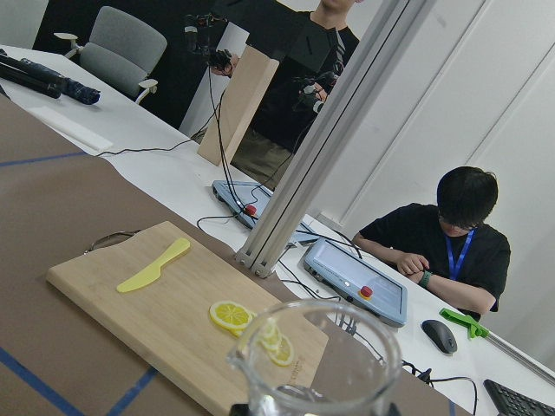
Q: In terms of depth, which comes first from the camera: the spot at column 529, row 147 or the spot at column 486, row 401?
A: I'd say the spot at column 486, row 401.
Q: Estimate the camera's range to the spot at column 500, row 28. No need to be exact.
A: About 212 cm from the camera.
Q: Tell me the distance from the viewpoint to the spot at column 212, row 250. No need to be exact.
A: It's roughly 69 cm from the lens.
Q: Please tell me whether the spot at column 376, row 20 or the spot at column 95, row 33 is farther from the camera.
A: The spot at column 95, row 33, I'd say.
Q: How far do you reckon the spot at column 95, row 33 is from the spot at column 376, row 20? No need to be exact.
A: Close to 242 cm.
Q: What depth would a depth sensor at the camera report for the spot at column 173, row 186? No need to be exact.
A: The depth is 108 cm.
